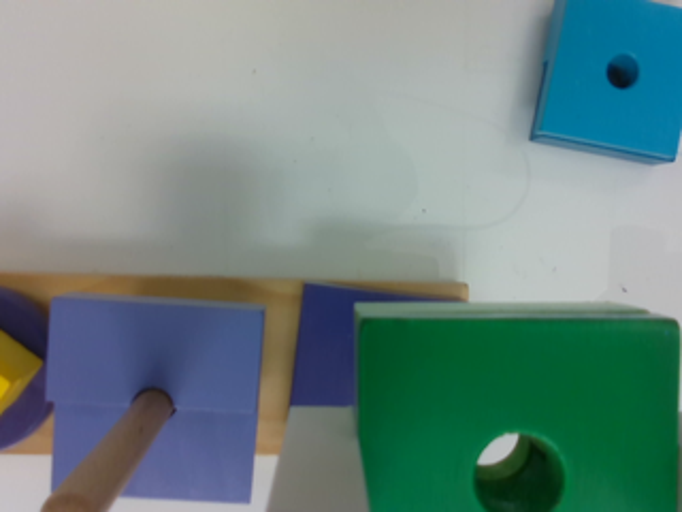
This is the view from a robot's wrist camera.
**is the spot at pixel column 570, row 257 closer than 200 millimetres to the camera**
nope

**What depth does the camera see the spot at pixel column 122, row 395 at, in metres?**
0.242 metres

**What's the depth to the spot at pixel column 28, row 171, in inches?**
12.7 inches

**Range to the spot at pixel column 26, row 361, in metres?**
0.279 metres

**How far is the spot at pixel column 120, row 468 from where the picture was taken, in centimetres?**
17.7 centimetres

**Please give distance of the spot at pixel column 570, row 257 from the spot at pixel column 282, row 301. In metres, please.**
0.151 metres

